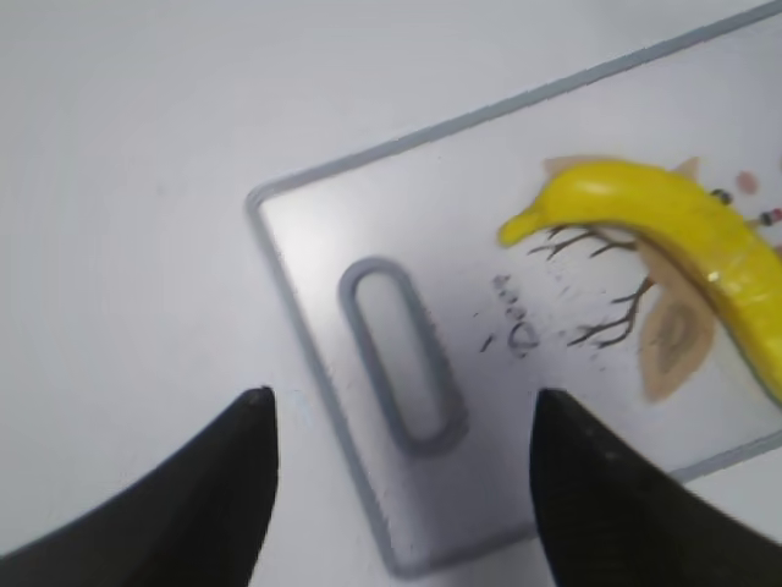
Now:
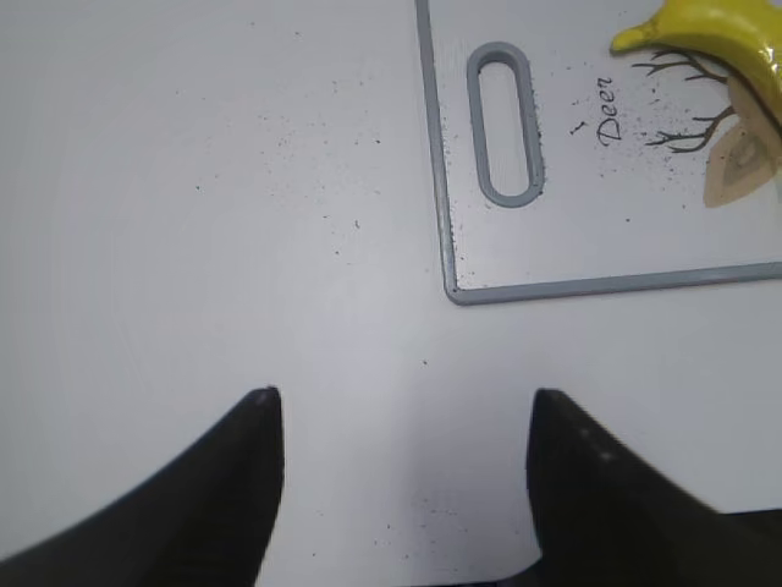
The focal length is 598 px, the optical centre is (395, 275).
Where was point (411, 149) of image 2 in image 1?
[302, 410]
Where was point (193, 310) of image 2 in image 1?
out of view
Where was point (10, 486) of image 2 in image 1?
out of view
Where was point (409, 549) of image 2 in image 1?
out of view
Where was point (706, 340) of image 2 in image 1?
hidden
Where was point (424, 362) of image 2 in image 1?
out of view
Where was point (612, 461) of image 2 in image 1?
on the gripper
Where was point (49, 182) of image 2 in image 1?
out of view
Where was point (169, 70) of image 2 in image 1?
out of view
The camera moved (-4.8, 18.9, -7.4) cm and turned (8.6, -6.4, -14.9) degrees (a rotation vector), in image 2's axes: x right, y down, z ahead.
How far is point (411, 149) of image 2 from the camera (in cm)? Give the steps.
Same point in image 1: (302, 410)
Lens distortion: small
Corrected for the turn = (302, 410) rotated by (-8.6, 6.4, 14.9) degrees = (322, 484)
Shift in y = 484 - 149 = 335 px
Pixels from centre = 484 - 275 = 209 px
Depth = (focal length · move down - pixels from centre · move ahead) / shift = (598 · 18.9 - 209 · (-7.4)) / 335 = (11302.2 - (-1546.6)) / 335 = 12848.8 / 335 = 38.4 cm
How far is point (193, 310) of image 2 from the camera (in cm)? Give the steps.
Same point in image 1: out of view, so can't triangulate
Estimated depth ≈ 37.4 cm
